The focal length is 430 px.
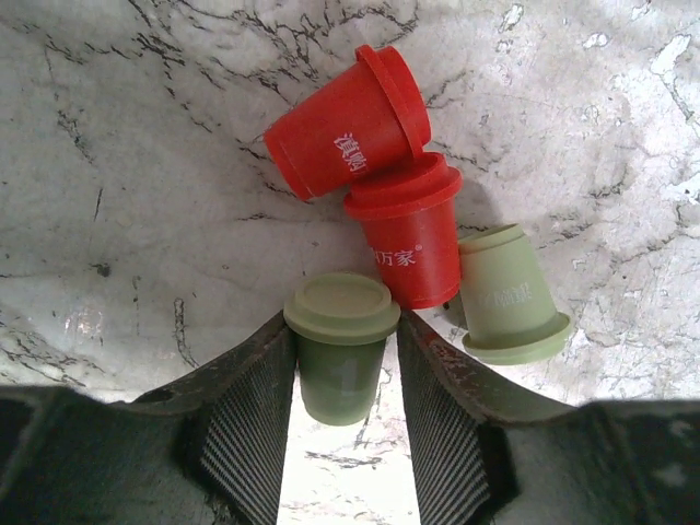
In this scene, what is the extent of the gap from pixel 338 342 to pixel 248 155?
67 millimetres

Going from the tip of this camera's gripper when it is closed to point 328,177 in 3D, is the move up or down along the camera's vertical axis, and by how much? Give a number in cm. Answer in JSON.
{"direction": "up", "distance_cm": 4.2}

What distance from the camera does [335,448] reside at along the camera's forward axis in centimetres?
16.6

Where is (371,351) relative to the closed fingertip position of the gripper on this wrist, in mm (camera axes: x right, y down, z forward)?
(13, 9, -19)

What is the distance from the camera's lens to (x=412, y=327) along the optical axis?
0.119 meters

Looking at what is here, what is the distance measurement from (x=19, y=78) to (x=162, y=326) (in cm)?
8.5

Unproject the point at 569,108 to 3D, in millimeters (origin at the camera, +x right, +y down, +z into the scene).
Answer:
(81, -57, 157)

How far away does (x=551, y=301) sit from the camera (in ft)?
0.480

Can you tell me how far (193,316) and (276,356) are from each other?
0.155 feet

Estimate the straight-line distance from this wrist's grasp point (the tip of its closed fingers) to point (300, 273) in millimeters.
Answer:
18

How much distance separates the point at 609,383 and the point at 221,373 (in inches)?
6.78

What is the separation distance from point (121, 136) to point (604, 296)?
0.189 metres

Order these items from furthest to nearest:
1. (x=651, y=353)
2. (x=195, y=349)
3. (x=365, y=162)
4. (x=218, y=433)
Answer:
(x=651, y=353) > (x=195, y=349) > (x=365, y=162) > (x=218, y=433)

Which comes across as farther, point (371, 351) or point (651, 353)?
point (651, 353)

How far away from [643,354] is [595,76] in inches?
4.69

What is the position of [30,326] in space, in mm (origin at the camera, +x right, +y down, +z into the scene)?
(-103, 20, 137)

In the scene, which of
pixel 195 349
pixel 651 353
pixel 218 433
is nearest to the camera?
pixel 218 433

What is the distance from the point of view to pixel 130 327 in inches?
5.61

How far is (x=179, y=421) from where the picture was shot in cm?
5.5

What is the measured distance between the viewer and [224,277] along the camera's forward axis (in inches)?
5.72

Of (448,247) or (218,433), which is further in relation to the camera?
(448,247)

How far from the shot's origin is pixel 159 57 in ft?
0.423

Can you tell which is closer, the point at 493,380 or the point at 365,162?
the point at 493,380

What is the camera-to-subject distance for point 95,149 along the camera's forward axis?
0.428ft

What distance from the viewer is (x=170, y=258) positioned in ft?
0.462

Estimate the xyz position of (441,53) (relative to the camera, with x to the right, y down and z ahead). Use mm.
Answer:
(31, -72, 144)

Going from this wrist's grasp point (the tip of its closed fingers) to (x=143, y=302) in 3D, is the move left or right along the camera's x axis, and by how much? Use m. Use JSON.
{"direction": "left", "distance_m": 0.062}
